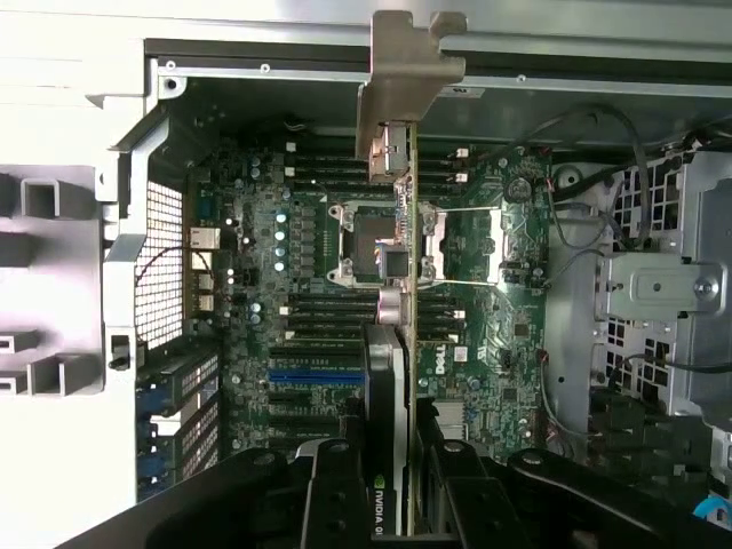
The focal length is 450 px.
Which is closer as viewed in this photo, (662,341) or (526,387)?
(662,341)

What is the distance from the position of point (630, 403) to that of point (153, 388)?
0.34 m

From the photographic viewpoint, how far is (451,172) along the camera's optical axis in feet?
1.27

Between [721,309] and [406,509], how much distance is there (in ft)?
1.05

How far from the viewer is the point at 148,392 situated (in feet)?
0.90

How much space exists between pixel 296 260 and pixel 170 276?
0.342 feet

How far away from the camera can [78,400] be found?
1.352 ft

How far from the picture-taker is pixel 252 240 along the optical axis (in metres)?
0.39

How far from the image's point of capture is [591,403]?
36.1cm

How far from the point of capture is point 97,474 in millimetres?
417

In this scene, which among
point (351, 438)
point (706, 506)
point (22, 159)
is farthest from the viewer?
point (22, 159)

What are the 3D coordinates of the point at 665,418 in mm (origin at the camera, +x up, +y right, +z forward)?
(-102, 223, 330)

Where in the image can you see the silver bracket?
(406, 80)

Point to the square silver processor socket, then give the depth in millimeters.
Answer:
(365,238), 390 millimeters

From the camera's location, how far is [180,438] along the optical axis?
0.30 metres

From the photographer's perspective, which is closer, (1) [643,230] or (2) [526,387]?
(1) [643,230]

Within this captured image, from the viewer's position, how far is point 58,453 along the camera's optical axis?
1.361 feet

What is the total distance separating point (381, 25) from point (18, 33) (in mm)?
448

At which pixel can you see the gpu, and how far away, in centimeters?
[387,378], 13.4 centimeters

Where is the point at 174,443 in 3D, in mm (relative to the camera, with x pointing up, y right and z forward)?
(-106, -123, 289)
